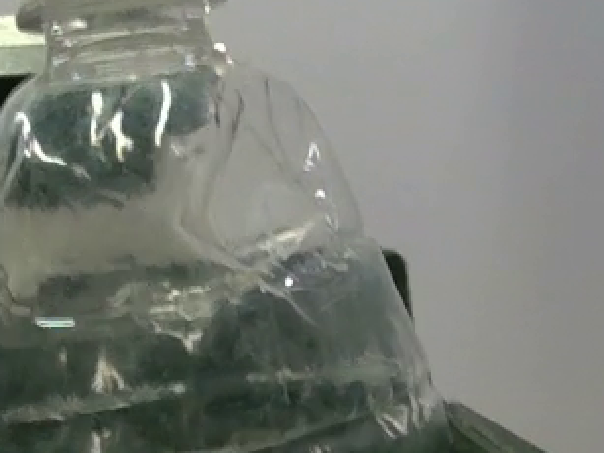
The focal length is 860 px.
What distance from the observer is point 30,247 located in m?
0.112

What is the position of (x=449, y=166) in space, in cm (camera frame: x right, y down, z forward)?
(12.2, -5.1, 74.0)

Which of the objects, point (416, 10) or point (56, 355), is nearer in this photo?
point (56, 355)

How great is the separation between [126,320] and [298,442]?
2.7 cm

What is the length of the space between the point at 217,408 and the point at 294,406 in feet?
0.034

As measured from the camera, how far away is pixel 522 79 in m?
0.753

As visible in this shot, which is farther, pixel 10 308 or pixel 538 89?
pixel 538 89

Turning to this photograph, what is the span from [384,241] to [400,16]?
0.190 m

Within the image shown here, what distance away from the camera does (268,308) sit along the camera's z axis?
11.3cm

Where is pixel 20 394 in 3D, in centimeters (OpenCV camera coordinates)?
(-3.6, 2.2, 10.7)

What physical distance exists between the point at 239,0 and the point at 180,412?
0.638m

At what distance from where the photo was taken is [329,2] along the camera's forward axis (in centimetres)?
72.1

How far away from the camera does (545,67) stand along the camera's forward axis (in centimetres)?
75.7

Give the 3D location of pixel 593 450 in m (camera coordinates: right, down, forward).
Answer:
(0.246, 0.191, 0.762)

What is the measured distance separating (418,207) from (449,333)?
10.9 cm

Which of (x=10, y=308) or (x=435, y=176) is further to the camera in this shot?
(x=435, y=176)

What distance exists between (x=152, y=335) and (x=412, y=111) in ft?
2.121

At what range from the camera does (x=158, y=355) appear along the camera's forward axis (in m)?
0.106

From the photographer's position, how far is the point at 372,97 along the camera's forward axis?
2.387ft

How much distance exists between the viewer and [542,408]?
753 mm

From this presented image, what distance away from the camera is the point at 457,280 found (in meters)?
0.740
